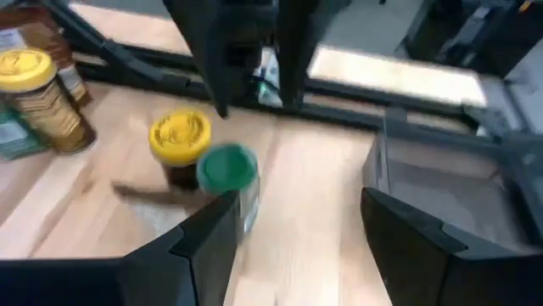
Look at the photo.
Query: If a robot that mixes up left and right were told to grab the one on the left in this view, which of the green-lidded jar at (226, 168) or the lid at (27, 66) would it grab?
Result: the green-lidded jar
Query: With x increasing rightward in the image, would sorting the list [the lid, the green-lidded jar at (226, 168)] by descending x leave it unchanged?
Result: no
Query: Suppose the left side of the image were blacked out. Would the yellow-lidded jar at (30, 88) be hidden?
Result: yes
